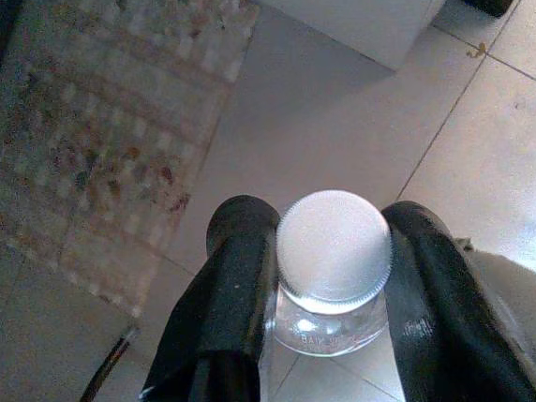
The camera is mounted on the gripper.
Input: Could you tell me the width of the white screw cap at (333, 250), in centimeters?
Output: 2.7 cm
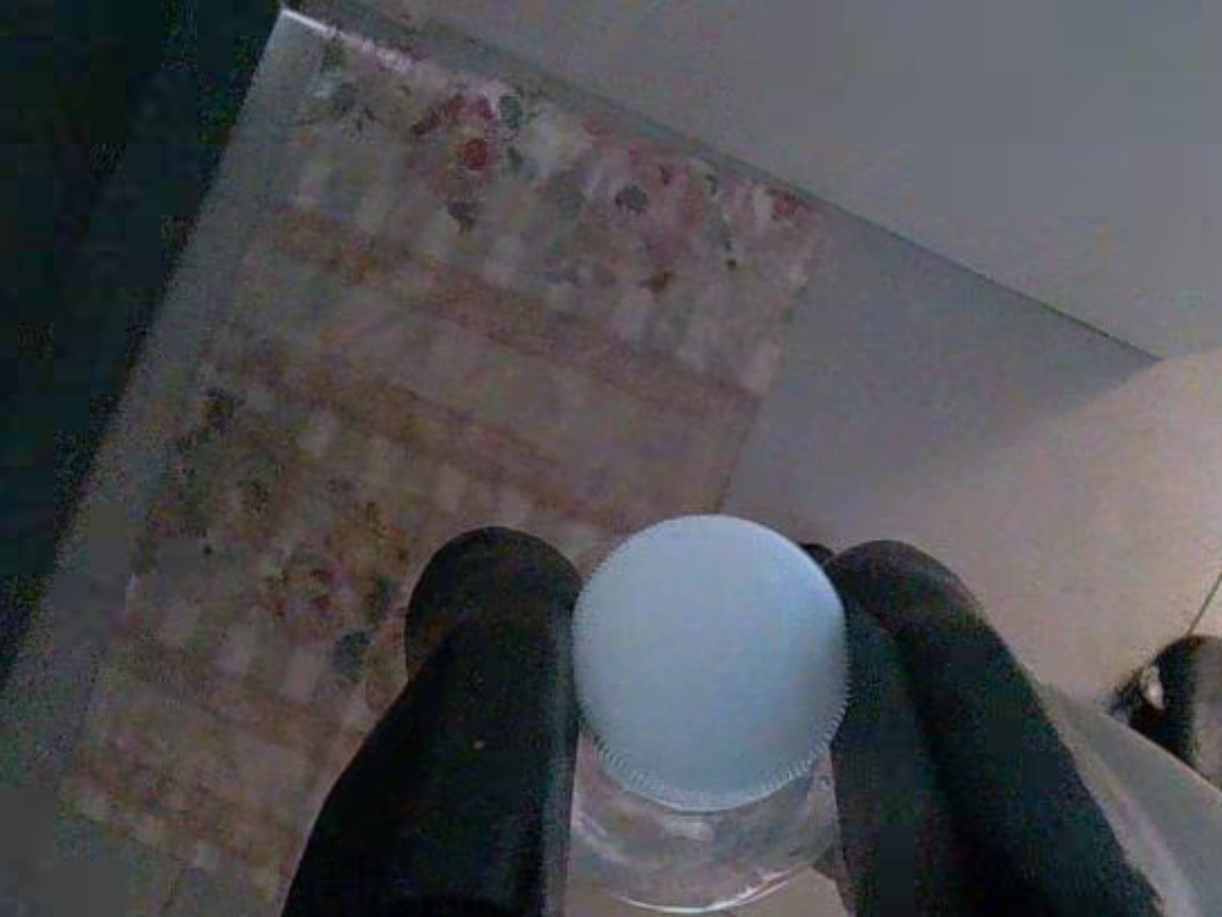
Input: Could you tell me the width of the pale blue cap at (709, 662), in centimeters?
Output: 2.6 cm
